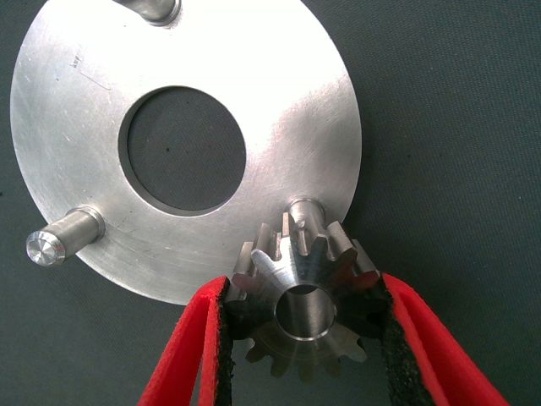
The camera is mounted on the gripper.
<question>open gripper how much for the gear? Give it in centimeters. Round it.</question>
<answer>4 cm</answer>
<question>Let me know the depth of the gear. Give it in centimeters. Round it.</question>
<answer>9 cm</answer>
